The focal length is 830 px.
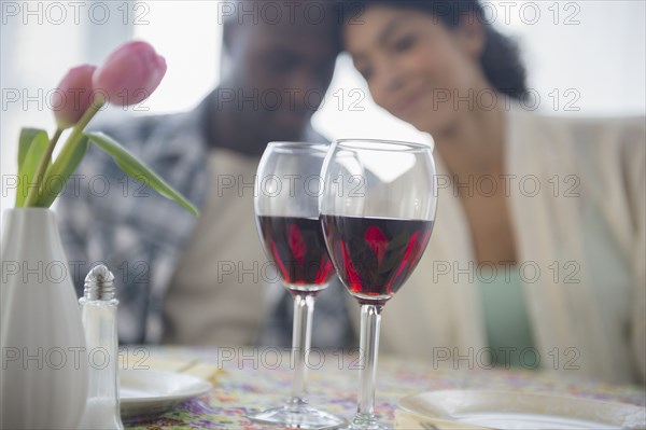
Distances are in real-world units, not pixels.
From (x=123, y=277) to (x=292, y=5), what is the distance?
84 cm

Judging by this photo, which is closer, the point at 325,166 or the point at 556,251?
the point at 325,166

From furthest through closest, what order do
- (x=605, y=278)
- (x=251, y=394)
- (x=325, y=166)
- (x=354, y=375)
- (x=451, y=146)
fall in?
1. (x=451, y=146)
2. (x=605, y=278)
3. (x=354, y=375)
4. (x=251, y=394)
5. (x=325, y=166)

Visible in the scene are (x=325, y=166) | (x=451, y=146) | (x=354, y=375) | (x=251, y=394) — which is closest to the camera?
(x=325, y=166)

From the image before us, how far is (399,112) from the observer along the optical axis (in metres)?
2.34

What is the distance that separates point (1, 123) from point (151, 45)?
1.76 meters

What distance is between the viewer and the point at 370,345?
65cm

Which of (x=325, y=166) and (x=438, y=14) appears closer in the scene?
(x=325, y=166)

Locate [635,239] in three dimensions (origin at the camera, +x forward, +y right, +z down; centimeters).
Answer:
(196, 74, 6)

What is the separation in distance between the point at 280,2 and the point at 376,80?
335 millimetres

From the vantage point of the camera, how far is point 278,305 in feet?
6.77

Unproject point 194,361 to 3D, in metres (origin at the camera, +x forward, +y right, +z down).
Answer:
(0.97, -0.15, 0.17)

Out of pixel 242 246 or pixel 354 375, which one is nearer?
pixel 354 375

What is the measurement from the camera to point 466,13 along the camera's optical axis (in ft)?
7.80

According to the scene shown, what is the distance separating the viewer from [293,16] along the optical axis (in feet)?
7.21

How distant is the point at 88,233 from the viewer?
2092mm

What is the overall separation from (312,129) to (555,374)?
4.29ft

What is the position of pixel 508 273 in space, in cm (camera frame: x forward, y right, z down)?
(212, 47, 15)

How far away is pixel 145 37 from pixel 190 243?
713 mm

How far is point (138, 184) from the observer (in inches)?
83.2

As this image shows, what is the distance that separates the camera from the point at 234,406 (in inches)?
31.0

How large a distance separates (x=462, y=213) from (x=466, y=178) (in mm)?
202

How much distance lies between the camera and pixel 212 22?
2.47 meters
